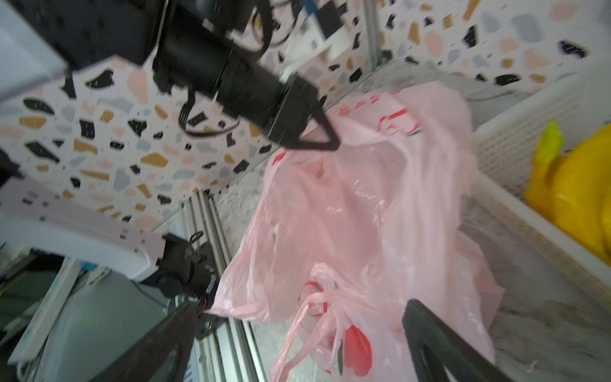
- How deep is the white basket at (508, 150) relative to the fingertips, in the gripper's pointing direction?
- 26.5 centimeters
- Determine whether the white basket is positioned to the right of the gripper in the frame.
- Yes
